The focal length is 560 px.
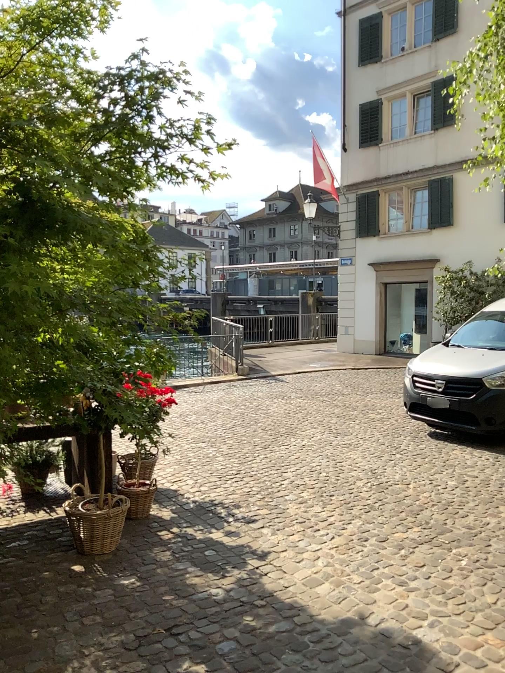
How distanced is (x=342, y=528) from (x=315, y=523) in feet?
0.72

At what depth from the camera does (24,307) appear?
220cm

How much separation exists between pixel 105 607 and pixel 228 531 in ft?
4.17

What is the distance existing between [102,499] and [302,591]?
160cm

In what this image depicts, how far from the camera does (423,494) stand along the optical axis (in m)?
4.58

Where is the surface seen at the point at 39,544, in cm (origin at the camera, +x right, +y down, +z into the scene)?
(-144, 141, 376)

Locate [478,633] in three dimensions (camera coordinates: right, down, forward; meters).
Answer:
(1.05, 1.40, 2.62)

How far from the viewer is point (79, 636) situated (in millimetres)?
2641

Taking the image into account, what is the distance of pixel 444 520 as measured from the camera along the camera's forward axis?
4043 mm

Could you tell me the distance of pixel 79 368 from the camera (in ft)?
8.44

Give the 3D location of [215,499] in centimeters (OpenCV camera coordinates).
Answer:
(-32, 141, 476)

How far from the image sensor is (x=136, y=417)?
2797 millimetres

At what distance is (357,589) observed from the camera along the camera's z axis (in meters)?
3.07

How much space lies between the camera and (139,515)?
428 centimetres

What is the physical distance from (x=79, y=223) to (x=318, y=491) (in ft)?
11.7

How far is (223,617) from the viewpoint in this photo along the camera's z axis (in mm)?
2789

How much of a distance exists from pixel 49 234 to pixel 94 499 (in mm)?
2542
